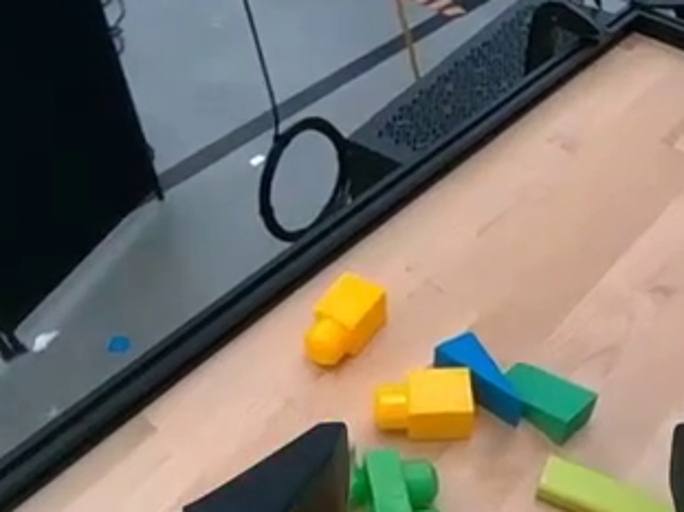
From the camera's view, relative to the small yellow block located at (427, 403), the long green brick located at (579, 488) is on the right.
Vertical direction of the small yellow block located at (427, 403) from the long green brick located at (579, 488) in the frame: up
